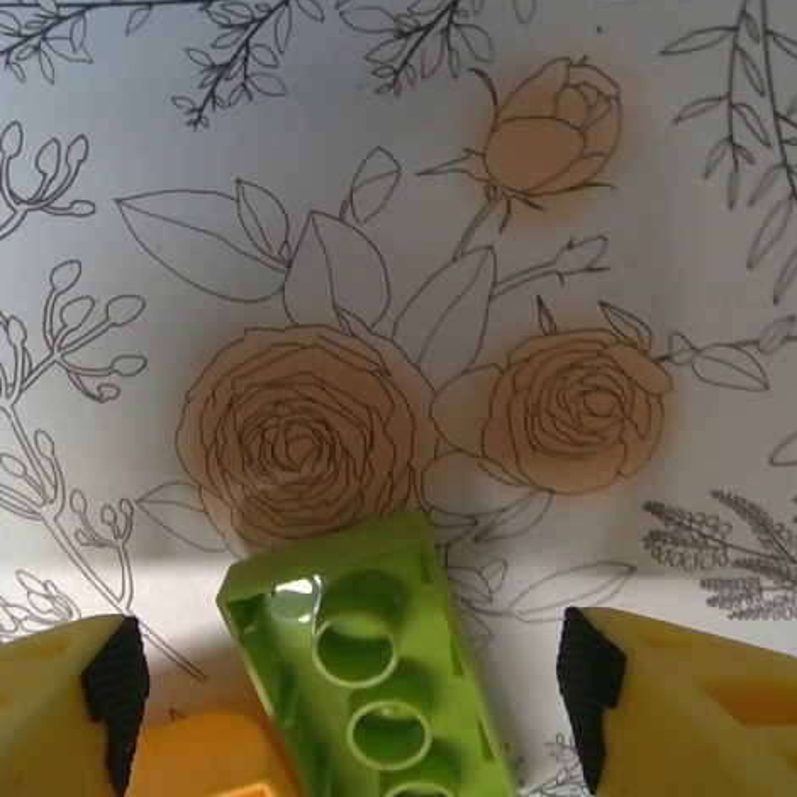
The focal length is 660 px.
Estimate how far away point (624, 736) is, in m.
0.07
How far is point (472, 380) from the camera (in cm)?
9.8
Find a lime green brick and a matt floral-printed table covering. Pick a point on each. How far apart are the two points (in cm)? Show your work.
Lime green brick: pixel (345, 623), depth ~ 10.0 cm
Matt floral-printed table covering: pixel (194, 278), depth ~ 9.6 cm
Gap in the image plane ~ 5.6 cm
Depth gap = 10.0 - 9.6 = 0.4 cm
Distance = sqrt(gap in the image plane**2 + depth gap**2) = sqrt(5.6**2 + 0.4**2) = 5.6 cm
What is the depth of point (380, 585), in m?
0.10
